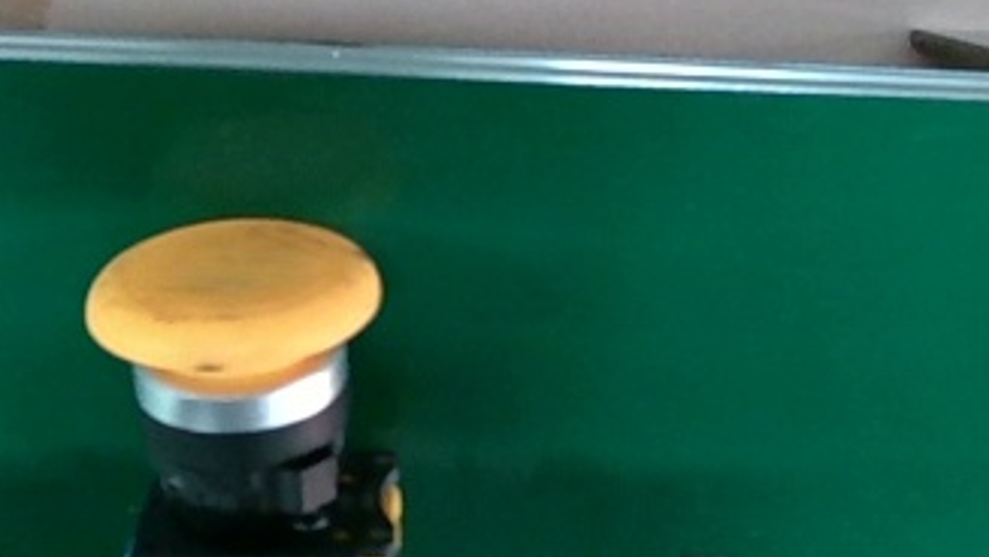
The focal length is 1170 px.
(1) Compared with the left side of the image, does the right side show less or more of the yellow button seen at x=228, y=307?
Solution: less
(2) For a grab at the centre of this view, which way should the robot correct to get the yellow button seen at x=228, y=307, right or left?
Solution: left
